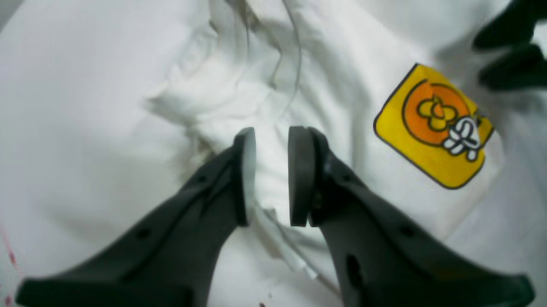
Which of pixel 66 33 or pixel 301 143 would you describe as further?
pixel 66 33

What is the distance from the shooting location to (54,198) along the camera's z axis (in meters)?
0.257

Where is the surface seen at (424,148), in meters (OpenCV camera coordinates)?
(0.113, -0.006, 0.179)

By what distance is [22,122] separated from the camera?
28.7 centimetres

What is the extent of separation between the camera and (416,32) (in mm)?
191

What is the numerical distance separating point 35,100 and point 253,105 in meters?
0.291

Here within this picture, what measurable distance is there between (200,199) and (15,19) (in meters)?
0.472

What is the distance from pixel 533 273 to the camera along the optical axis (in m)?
0.163

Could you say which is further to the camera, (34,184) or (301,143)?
(34,184)

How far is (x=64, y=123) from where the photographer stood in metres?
0.268

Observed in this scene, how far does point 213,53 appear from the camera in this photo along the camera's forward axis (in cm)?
22.8

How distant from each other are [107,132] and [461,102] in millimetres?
333

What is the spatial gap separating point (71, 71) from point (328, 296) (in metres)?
0.369

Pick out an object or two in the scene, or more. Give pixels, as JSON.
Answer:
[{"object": "graphic", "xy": [433, 125]}]

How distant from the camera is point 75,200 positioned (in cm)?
25.0

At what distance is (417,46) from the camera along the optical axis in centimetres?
19.2

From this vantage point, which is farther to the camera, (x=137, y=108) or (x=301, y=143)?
(x=137, y=108)

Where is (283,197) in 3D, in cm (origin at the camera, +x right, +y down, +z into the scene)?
(0.4, 3.5, 19.7)
